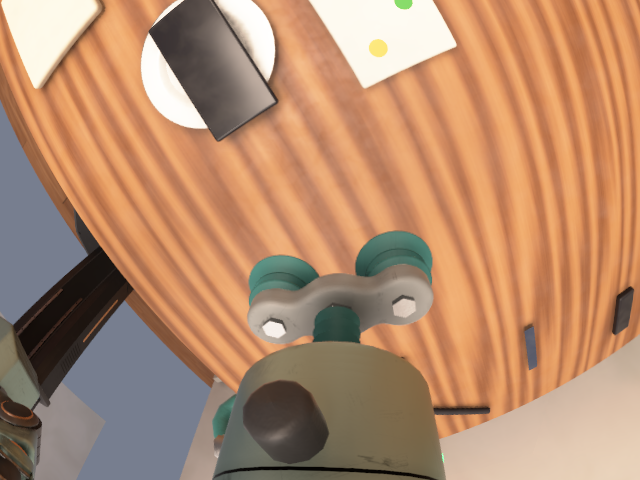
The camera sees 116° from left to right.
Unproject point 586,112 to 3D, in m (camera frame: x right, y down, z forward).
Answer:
(0.385, -0.184, 0.313)

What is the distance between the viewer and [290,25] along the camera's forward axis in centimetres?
30.6

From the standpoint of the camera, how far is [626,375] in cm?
55.7

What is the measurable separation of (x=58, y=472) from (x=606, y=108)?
383.2 centimetres

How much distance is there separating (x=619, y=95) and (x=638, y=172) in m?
0.147

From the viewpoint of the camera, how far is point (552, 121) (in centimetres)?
32.8

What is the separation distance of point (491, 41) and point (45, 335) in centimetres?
112.7

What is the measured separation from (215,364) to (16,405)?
41.4 cm

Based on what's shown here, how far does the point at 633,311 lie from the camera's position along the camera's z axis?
46.8cm

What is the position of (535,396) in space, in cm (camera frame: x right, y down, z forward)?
(53.9, 39.1, 59.1)

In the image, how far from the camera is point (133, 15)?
11.53 inches

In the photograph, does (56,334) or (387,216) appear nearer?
(387,216)

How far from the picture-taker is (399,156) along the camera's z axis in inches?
14.59

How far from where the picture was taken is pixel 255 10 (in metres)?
0.288

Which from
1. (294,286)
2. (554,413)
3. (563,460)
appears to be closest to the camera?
(294,286)

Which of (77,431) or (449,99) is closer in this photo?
(449,99)

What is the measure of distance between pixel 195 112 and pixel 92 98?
187 millimetres

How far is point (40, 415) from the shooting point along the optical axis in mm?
1741

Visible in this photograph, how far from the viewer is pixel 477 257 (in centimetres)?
42.7

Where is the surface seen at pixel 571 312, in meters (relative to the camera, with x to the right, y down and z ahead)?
(0.494, 0.142, 0.469)

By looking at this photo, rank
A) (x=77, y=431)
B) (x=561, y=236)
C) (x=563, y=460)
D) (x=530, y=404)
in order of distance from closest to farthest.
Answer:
(x=561, y=236) → (x=563, y=460) → (x=530, y=404) → (x=77, y=431)

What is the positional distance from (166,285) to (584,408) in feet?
3.633

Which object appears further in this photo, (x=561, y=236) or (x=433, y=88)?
(x=561, y=236)
